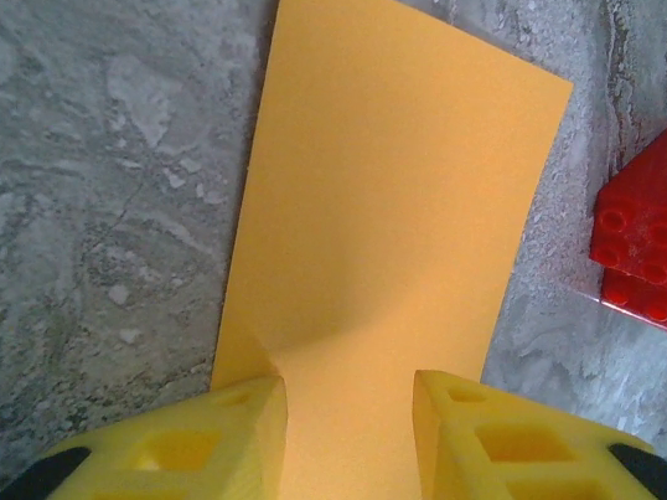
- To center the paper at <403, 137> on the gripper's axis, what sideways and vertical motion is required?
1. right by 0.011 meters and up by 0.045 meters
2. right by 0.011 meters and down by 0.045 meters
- 1. right by 0.011 meters and up by 0.045 meters
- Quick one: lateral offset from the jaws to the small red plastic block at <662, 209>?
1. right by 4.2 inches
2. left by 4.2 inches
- 1. right by 4.2 inches
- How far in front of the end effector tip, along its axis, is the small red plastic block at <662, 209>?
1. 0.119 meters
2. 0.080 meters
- 2. 0.080 meters
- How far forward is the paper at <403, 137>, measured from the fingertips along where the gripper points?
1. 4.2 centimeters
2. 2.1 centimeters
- 2. 2.1 centimeters
